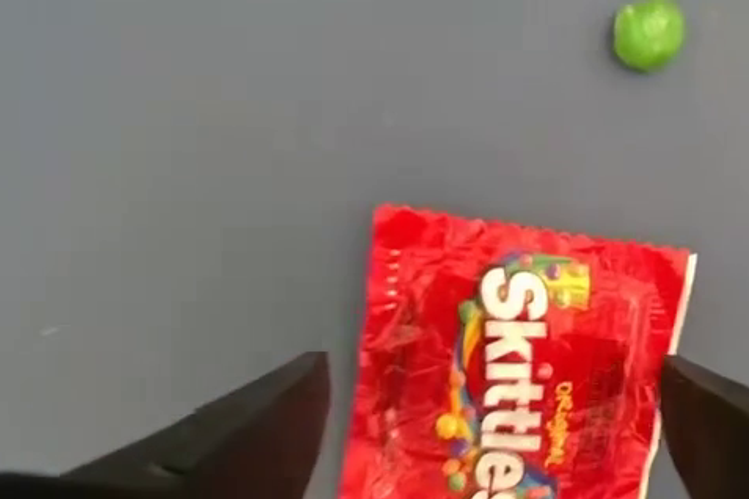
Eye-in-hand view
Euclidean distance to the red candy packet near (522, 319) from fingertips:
1.3 cm
